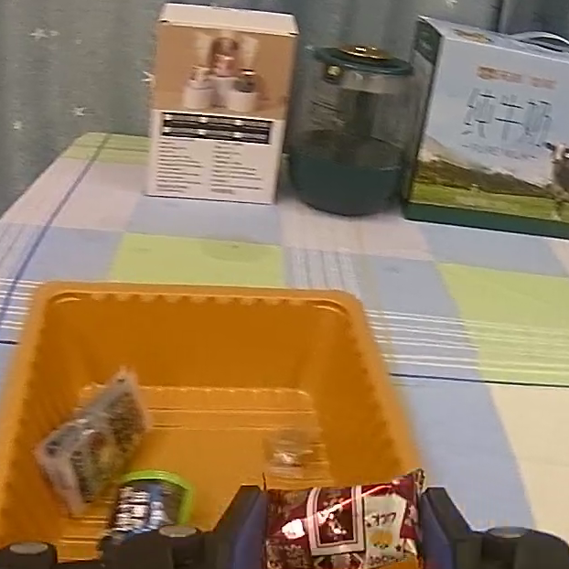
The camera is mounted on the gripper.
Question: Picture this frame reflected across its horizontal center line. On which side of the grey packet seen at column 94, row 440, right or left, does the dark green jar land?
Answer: Right

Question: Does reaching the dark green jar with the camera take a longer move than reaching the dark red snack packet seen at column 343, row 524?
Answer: Yes

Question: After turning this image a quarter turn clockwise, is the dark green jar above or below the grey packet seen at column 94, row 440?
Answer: Below

